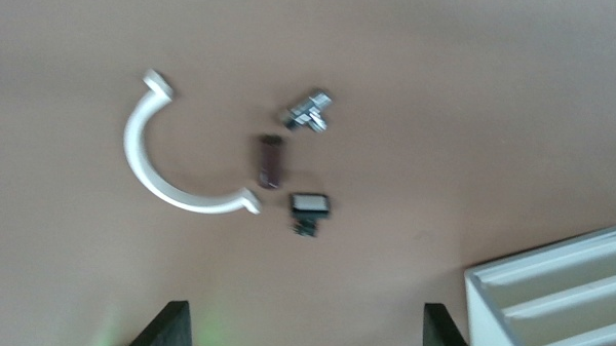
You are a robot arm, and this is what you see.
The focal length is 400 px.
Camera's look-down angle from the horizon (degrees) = 60
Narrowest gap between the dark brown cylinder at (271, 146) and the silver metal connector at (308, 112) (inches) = 0.7
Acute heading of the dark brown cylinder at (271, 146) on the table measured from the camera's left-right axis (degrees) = 87
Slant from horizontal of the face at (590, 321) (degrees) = 90
